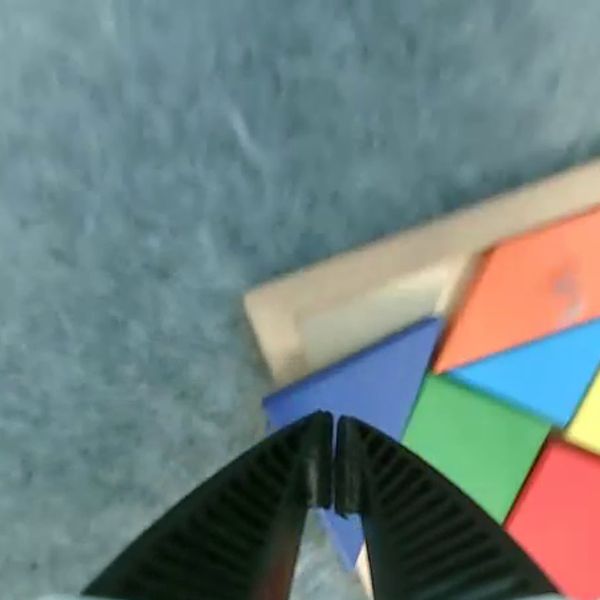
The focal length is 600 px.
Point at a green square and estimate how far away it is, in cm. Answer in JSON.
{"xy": [473, 444], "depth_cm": 15.0}
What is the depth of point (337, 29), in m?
0.140
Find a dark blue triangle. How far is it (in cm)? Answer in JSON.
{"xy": [374, 384], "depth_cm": 14.6}
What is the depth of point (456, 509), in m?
0.097
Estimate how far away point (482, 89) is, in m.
0.145
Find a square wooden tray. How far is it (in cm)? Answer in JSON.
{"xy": [368, 270], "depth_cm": 14.3}
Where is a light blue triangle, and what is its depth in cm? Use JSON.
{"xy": [542, 370], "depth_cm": 14.8}
